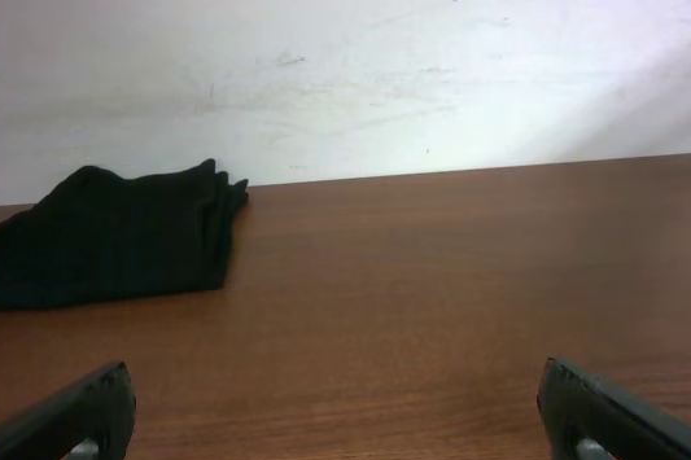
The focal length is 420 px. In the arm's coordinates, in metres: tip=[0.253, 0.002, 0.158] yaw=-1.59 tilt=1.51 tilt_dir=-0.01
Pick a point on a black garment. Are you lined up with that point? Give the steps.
Black garment: at (121, 239)
Going straight down, the gripper lands: below the picture
Error right in the picture ≈ -0.257 m
Error up in the picture ≈ 0.338 m
Picture right, in the arm's axes = (cos(yaw), sin(yaw)) = (cos(-1.59), sin(-1.59)) = (-0.019, -1.000)
Picture up, in the arm's axes = (-sin(yaw), cos(yaw)) = (1.000, -0.019)
Move = error right * picture right + error up * picture up = -0.257 * (-0.019, -1.000) + 0.338 * (1.000, -0.019) = (0.343, 0.251) m
New position = tip + move = (0.253, 0.002) + (0.343, 0.251) = (0.596, 0.253) m
Distance to move = sqrt(0.343^2 + 0.251^2) = 0.425 m
Lined up (within 0.02 m)? 0.425 >= 0.02, so no
